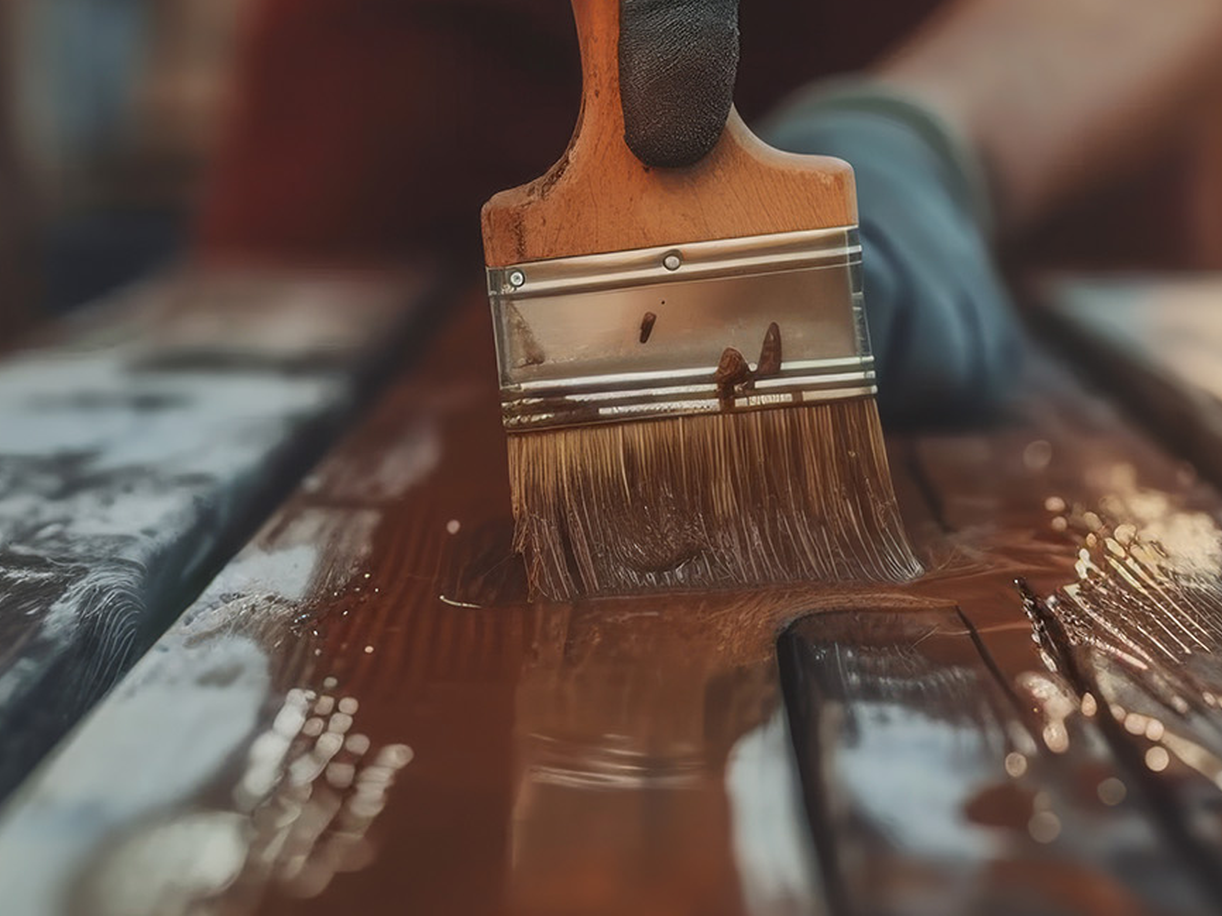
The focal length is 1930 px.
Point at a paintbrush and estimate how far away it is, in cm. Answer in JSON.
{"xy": [685, 359], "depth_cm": 40.5}
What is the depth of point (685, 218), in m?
0.401
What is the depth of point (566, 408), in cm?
40.5
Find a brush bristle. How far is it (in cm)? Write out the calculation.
Location: (707, 505)
Edges: (517, 510), (891, 494)
Size in the image = sqrt((891 - 517)**2 + (510 - 494)**2) = 374 px
True size ~ 7.8 cm
Depth = focal length * true size / size in the image = 1930 * 7.8 / 374 = 40.3 cm
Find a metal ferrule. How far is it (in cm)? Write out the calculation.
Location: (682, 329)
Edges: (495, 347), (858, 312)
Size in the image = sqrt((858 - 495)**2 + (347 - 312)**2) = 365 px
True size ~ 7.6 cm
Depth = focal length * true size / size in the image = 1930 * 7.6 / 365 = 40.2 cm
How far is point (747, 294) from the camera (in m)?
0.402
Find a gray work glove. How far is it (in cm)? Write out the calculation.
Location: (916, 250)
Edges: (853, 82), (978, 415)
Size in the image = sqrt((978 - 853)**2 + (415 - 82)**2) = 356 px
True size ~ 9.5 cm
Depth = focal length * true size / size in the image = 1930 * 9.5 / 356 = 51.5 cm
